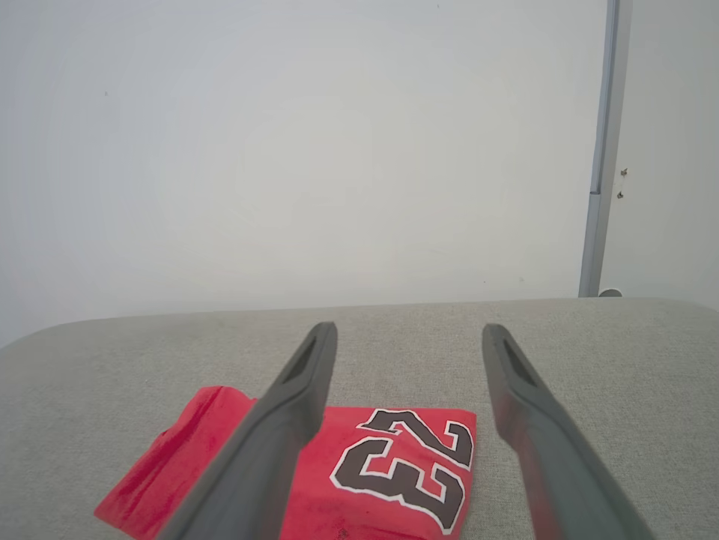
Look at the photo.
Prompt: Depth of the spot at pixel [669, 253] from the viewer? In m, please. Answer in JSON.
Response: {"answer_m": 0.58}

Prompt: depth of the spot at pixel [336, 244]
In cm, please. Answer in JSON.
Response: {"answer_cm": 66}

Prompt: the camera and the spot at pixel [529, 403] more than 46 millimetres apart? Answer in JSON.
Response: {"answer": true}

